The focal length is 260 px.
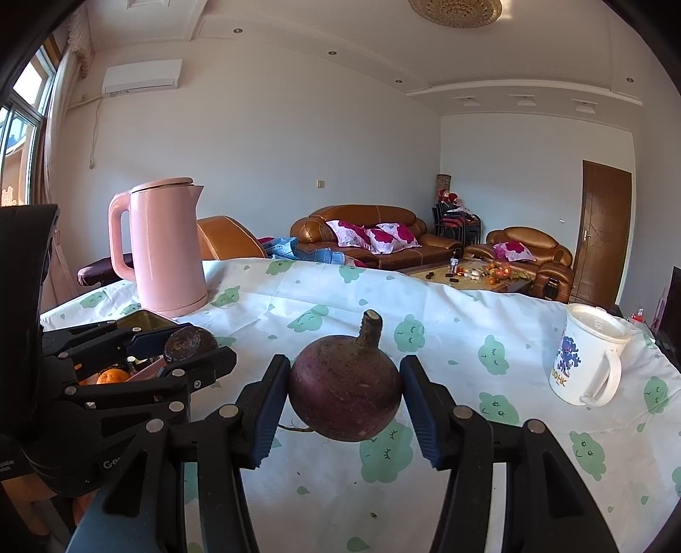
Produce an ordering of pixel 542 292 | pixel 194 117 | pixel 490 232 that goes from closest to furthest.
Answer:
pixel 194 117 → pixel 542 292 → pixel 490 232

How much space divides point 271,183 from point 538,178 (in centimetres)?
375.3

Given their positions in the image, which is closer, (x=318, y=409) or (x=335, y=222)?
(x=318, y=409)

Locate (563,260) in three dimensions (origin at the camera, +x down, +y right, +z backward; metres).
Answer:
(-0.424, 2.862, -2.495)

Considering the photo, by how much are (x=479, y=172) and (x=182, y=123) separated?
13.834 ft

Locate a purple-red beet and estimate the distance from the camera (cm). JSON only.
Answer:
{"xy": [346, 391], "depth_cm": 9.4}

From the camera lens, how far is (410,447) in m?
0.179

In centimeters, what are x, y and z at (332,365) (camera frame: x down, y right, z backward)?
(2.8, -0.4, -9.9)

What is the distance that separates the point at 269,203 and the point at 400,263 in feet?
4.846

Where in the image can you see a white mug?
(585, 357)

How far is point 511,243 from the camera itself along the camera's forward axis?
2.868m

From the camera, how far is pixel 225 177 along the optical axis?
2.166 meters

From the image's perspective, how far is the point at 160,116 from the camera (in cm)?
152.7

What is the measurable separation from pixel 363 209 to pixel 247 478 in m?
3.123

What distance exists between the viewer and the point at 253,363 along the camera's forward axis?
0.280 metres

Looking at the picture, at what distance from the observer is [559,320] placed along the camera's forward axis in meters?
0.292

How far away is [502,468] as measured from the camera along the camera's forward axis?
14.4cm

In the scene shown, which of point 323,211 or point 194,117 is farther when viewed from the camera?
point 323,211

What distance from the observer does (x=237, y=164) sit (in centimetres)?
219.9
